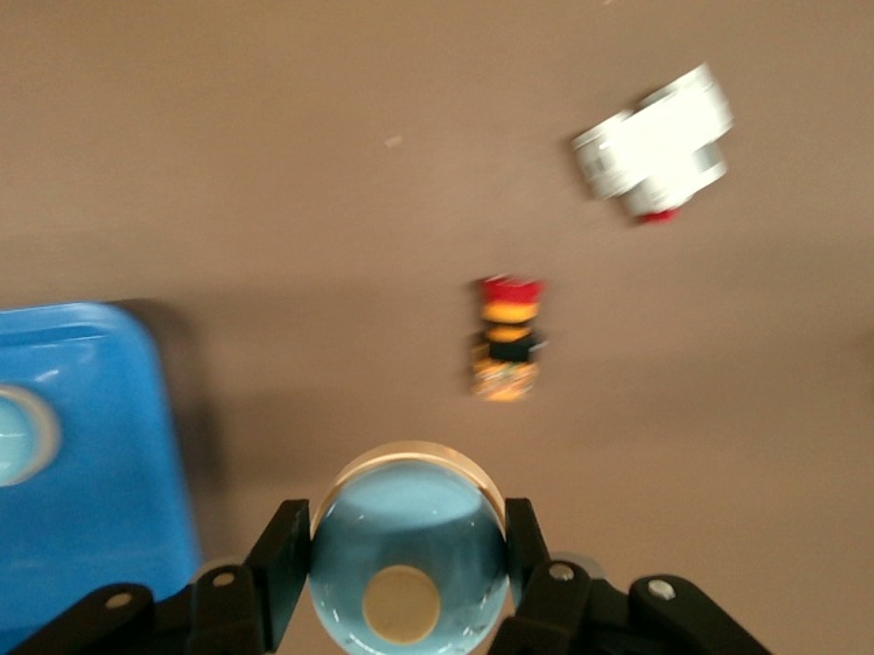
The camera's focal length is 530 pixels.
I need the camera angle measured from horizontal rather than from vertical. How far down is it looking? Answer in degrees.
80
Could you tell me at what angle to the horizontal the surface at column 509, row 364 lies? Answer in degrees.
1
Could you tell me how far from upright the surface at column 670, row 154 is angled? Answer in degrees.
89
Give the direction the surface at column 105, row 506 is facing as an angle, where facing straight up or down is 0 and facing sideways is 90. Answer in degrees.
1
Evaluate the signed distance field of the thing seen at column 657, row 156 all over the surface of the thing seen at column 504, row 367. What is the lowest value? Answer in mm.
72
